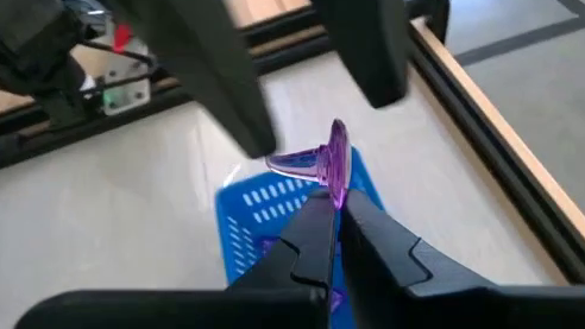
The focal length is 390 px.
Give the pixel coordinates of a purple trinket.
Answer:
(329, 159)

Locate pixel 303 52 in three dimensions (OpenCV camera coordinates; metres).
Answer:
(0.013, -0.129, 0.439)

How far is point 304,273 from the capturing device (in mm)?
64

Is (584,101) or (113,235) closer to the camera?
(113,235)

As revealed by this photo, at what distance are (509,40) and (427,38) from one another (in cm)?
136.8

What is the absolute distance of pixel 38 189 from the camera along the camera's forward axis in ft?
1.380

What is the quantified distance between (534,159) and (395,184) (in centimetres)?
11.6

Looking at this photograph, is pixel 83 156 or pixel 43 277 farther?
pixel 83 156

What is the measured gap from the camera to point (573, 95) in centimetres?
130.7

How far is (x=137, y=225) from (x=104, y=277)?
51mm

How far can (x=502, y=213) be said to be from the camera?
11.91 inches

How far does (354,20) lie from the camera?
95 millimetres

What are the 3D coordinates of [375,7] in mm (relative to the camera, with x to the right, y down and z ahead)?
(19, -37, 88)

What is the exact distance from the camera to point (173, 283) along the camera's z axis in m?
0.330

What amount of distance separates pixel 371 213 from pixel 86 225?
36.7 centimetres

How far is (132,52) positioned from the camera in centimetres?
47.7

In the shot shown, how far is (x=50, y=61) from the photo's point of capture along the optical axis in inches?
14.34

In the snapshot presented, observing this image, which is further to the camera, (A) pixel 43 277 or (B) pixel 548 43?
(B) pixel 548 43
